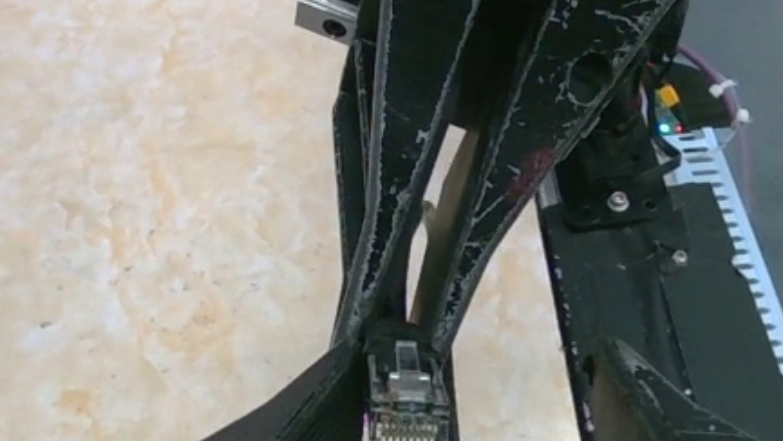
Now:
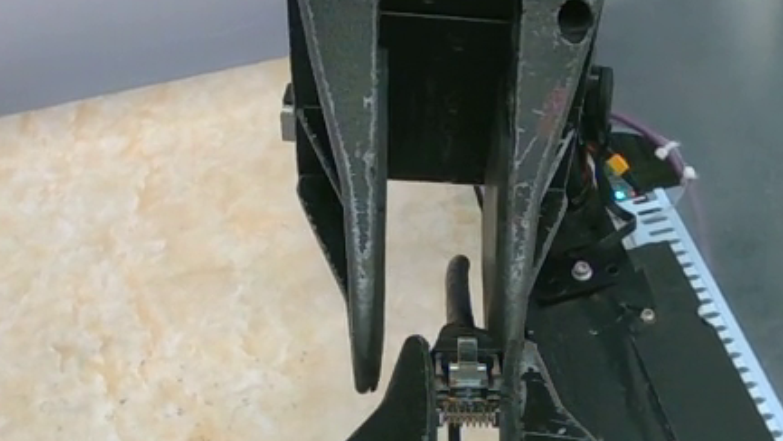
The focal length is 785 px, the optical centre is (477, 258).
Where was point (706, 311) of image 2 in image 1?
[740, 262]
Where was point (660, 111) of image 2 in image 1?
[723, 44]
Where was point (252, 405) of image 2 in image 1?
[261, 291]
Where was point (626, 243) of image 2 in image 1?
[667, 179]
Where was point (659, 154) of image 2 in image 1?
[713, 91]
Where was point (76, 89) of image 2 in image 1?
out of view
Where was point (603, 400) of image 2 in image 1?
[622, 337]
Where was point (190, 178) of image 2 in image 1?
[218, 45]
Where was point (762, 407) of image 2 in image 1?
out of view
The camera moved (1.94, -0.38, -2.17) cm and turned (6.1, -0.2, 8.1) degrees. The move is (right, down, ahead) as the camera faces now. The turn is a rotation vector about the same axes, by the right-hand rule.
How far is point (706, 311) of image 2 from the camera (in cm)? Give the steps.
Match in image 1: (740, 262)
Lens distortion: small
Corrected for the turn = (740, 262) rotated by (-6.1, 0.2, -8.1) degrees = (748, 308)
Parallax in x = 748 - 706 = 42 px
Pixels from centre = 748 - 477 = 271 px
Depth = (focal length · move right - pixels from centre · move ahead) / parallax = (785 · 1.94 - 271 · (-2.17)) / 42 = (1522.9 - (-588.07)) / 42 = 2110.97 / 42 = 50.3 cm
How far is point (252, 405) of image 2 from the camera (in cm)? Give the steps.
Match in image 1: (261, 291)
Lens distortion: small
Corrected for the turn = (261, 291) rotated by (-6.1, 0.2, -8.1) degrees = (274, 406)
Parallax in x = 274 - 252 = 22 px
Pixels from centre = 274 - 477 = -203 px
Depth = (focal length · move right - pixels from centre · move ahead) / parallax = (785 · 1.94 - (-203) · (-2.17)) / 22 = (1522.9 - 440.51) / 22 = 1082.39 / 22 = 49.2 cm
